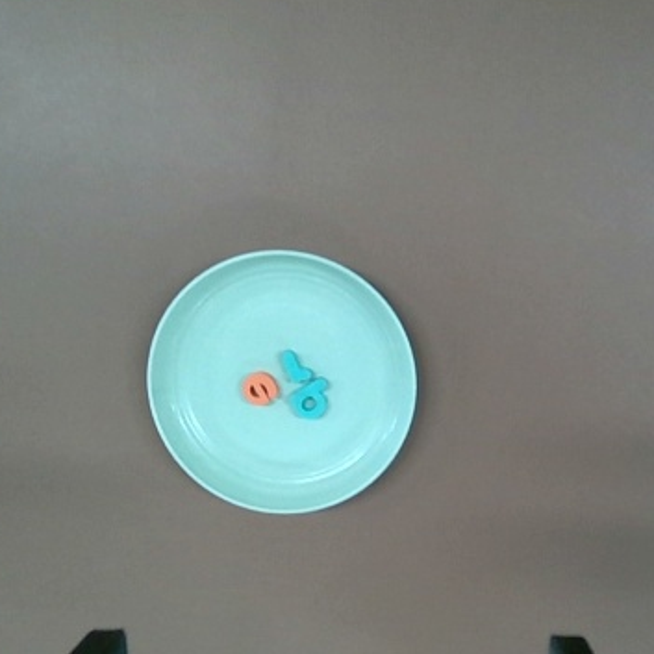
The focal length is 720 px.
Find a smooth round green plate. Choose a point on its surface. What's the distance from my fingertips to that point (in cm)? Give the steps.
Where the fingertips would meet: at (344, 651), depth ≈ 16.4 cm
Smooth round green plate: at (262, 304), depth ≈ 53.5 cm
Ahead = object depth - fingertip depth = 53.5 - 16.4 = 37.1 cm
Right of the fingertips ≈ -8.6 cm
Down from the fingertips ≈ -12.3 cm
Distance = sqrt(ahead^2 + right^2 + down^2) = sqrt(37.1^2 + (-8.6)^2 + (-12.3)^2) = 40.0 cm
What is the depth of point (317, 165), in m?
0.521
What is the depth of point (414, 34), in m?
0.502
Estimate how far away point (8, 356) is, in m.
0.554
